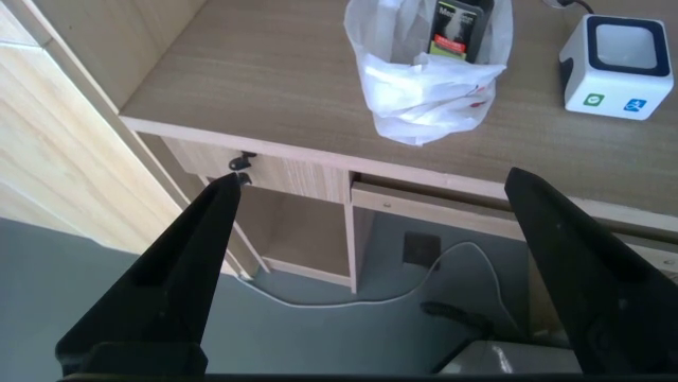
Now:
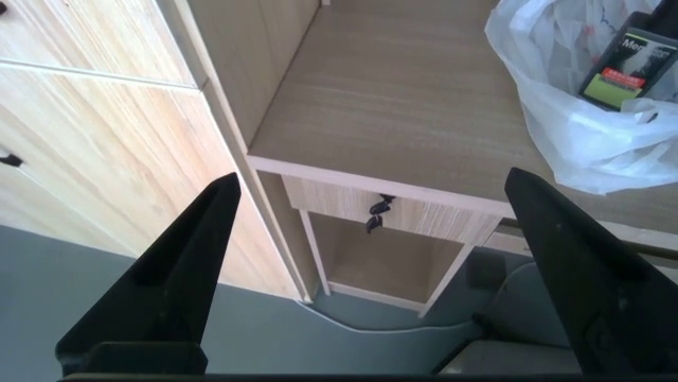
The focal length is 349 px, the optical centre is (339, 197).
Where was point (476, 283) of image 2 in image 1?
[410, 261]
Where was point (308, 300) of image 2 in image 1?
[247, 277]
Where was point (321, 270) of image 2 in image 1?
[248, 243]
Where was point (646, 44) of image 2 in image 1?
[455, 10]
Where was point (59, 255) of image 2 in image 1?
[16, 236]
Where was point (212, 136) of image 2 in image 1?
[76, 95]
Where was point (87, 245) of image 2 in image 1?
[41, 226]
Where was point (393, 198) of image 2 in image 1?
[255, 156]
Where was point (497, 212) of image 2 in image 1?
[329, 163]
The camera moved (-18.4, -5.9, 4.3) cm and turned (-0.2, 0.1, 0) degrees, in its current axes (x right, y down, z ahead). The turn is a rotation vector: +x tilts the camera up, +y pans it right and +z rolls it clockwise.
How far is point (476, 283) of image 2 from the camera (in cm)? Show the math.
Match in image 1: (410, 261)
Lens distortion: small
With the camera's turn undone = (410, 261) rotated by (0.2, -0.1, 0) degrees = (409, 260)
Shift in x = 409 - 476 = -67 px
Pixels from centre = 409 - 339 = 70 px
Depth = (focal length · move right - pixels from centre · move ahead) / shift = (349 · (-18.4) - 70 · 4.3) / (-67) = (-6421.6 - 301) / (-67) = -6722.6 / (-67) = 100.3 cm
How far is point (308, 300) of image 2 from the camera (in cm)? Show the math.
Match in image 1: (247, 277)
Lens distortion: small
With the camera's turn undone = (247, 277) rotated by (0.2, -0.1, 0) degrees = (246, 276)
Shift in x = 246 - 308 = -62 px
Pixels from centre = 246 - 339 = -93 px
Depth = (focal length · move right - pixels from centre · move ahead) / shift = (349 · (-18.4) - (-93) · 4.3) / (-62) = (-6421.6 - (-399.9)) / (-62) = -6021.7 / (-62) = 97.1 cm
